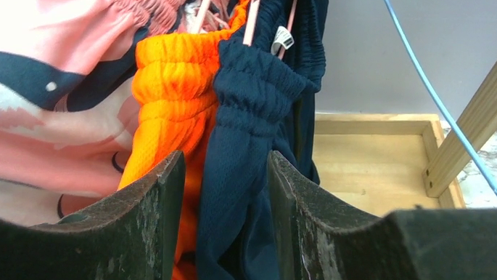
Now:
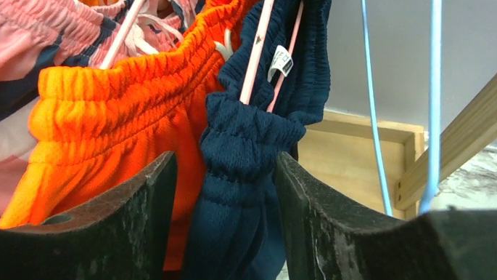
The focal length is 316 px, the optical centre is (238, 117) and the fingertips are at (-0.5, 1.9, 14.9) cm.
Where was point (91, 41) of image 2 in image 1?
[170, 26]
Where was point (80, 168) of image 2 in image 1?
[183, 126]
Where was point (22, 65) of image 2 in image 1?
[122, 44]
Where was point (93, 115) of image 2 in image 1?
[192, 75]
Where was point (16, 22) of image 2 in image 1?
[121, 3]
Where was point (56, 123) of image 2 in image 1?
[164, 81]
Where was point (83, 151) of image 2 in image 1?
[184, 110]
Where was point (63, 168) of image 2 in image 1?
[173, 123]
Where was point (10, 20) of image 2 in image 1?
[117, 1]
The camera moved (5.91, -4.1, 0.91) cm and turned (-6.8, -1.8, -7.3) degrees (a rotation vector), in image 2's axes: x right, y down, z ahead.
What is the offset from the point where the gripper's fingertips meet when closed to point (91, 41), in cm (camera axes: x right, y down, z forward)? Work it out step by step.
Match in image 1: (170, 26)
Lens distortion: small
With the camera's turn undone = (170, 26) rotated by (6.8, 1.8, 7.3) degrees = (193, -23)
Parallax in x = 193 - 91 = 102 px
Pixels from centre = 193 - 238 = -45 px
Depth = (focal length * move right - pixels from centre * move ahead) / parallax = (316 * 5.91 - (-45) * 0.91) / 102 = (1867.56 - (-40.95)) / 102 = 1908.51 / 102 = 18.7 cm
Right of the camera = (x - centre x) * depth / focal length = (91 - 238) * 18.7 / 316 = -8.7 cm
Down from the camera = (y - centre y) * depth / focal length = (41 - 117) * 18.7 / 316 = -4.5 cm
From the fingertips = (right, down, depth) - fingertips = (-8.7, -4.5, 18.7) - (-0.5, 1.9, 14.9) = (-8.2, -6.4, 3.8) cm
Between the fingers? no
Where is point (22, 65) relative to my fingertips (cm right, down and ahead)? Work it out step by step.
Match in image 1: (122, 44)
Lens distortion: small
With the camera's turn undone = (122, 44) rotated by (6.8, 1.8, 7.3) degrees = (142, -10)
Parallax in x = 142 - 22 = 120 px
Pixels from centre = 142 - 238 = -96 px
Depth = (focal length * move right - pixels from centre * move ahead) / parallax = (316 * 5.91 - (-96) * 0.91) / 120 = (1867.56 - (-87.36)) / 120 = 1954.92 / 120 = 16.3 cm
Right of the camera ~ -11.3 cm
Down from the camera ~ -2.7 cm
From the fingertips = (right, down, depth) - fingertips = (-11.3, -2.7, 16.3) - (-0.5, 1.9, 14.9) = (-10.8, -4.6, 1.4) cm
Between the fingers? no
